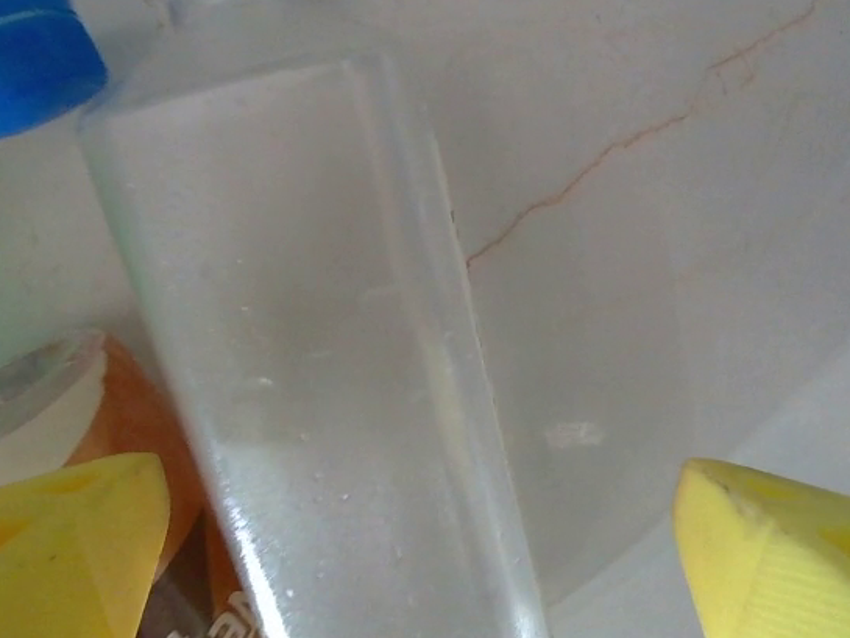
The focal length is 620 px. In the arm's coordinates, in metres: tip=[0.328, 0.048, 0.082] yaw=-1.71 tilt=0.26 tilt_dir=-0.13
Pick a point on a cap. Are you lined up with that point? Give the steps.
Cap: at (8, 60)
Spot straight below the gripper: (422, 345)
Gap right in the image ~ -0.073 m
Gap up in the image ~ 0.066 m
Image right, in the arm's axes = (cos(yaw), sin(yaw)) = (cos(-1.71), sin(-1.71)) = (-0.139, -0.990)
Image up, in the arm's axes = (-sin(yaw), cos(yaw)) = (0.990, -0.139)
Move = gap right * image right + gap up * image up = -0.073 * (-0.139, -0.990) + 0.066 * (0.990, -0.139) = (0.075, 0.063) m
Goal = tip + move = (0.328, 0.048) + (0.075, 0.063) = (0.403, 0.111) m
Length of the move = sqrt(0.075**2 + 0.063**2) = 0.098 m
Lined up (within 0.02 m)? 0.098 >= 0.02, so no
